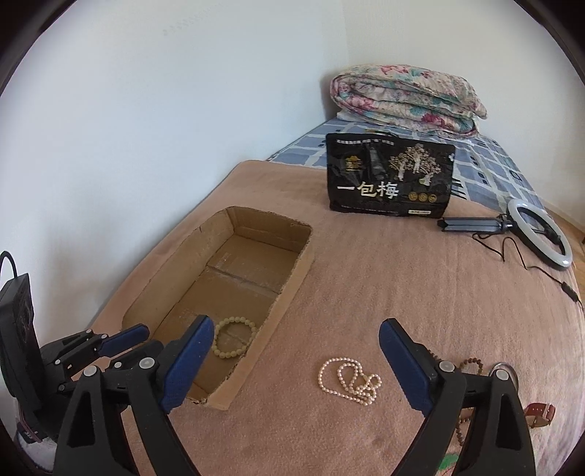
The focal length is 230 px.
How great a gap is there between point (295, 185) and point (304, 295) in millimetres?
292

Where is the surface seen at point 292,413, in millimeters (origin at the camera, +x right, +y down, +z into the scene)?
(-2, 170, 197)

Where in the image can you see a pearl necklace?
[347,376]

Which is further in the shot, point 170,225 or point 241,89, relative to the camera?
point 241,89

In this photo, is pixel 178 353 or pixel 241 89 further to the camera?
pixel 241 89

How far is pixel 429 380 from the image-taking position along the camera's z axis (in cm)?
6.2

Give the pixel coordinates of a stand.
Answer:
[541,231]

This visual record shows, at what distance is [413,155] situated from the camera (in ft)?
1.029

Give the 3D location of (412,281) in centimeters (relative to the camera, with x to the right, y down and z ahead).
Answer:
(17.1, 4.0, 29.1)

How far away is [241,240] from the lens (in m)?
0.381

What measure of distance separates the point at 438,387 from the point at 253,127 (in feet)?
2.327

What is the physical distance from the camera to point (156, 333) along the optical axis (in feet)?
0.884

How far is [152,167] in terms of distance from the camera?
371 millimetres

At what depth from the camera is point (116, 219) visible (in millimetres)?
331

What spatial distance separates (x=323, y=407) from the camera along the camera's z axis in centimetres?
19.9

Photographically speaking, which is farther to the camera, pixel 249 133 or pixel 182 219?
pixel 249 133

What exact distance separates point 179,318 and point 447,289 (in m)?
0.392

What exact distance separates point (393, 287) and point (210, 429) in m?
0.298

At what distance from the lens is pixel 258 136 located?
62.7cm
